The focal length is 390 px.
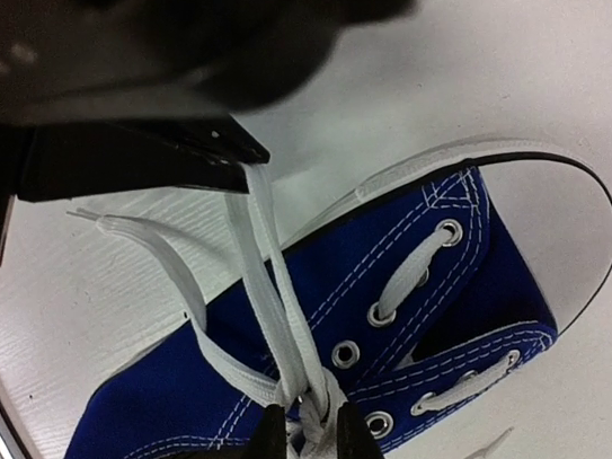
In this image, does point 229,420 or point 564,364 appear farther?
point 564,364

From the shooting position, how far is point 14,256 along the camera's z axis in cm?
17.6

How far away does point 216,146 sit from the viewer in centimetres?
10.7

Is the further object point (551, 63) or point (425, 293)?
point (551, 63)

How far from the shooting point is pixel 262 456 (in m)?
0.068

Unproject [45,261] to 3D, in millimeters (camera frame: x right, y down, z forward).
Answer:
(-138, 17, 174)

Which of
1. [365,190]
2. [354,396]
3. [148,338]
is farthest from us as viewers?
[148,338]

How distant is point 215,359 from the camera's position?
12.8 centimetres

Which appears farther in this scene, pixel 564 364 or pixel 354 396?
pixel 564 364

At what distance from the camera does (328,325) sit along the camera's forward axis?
0.414 ft

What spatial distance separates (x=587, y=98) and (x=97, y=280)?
259 millimetres

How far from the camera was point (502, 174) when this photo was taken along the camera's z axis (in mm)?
122

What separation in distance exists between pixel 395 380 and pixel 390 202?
59 millimetres

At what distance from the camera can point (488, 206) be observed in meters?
0.118

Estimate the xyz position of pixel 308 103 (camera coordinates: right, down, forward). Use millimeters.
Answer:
(1, -54, 161)

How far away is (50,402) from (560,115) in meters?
0.310

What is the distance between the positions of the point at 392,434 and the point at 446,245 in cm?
6.2

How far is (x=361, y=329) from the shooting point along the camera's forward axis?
0.122 meters

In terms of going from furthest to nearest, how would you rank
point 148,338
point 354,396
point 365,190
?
point 148,338 > point 365,190 > point 354,396

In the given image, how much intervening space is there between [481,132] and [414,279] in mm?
81

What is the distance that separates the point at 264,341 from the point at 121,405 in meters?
0.068

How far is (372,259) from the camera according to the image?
128 millimetres

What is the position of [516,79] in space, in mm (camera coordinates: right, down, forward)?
(98, -69, 153)
